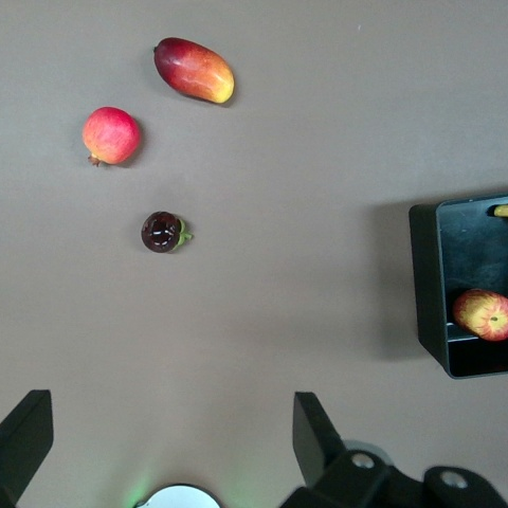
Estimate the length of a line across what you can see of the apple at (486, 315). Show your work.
Physical span ≈ 6.3 cm
Endpoints: (476, 336), (497, 293)
Span in the image = √((497 − 476)² + (336 − 293)²) = 48 px
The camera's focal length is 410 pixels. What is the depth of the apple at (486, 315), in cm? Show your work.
Distance from the camera = focal length × physical span / span in the image = 410 × 6.3 / 48 = 53.8 cm
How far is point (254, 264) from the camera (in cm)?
64.5
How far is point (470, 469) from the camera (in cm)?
67.3
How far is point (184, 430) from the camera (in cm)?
69.6
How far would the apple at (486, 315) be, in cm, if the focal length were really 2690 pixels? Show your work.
Distance from the camera = focal length × physical span / span in the image = 2690 × 6.3 / 48 = 353.1 cm
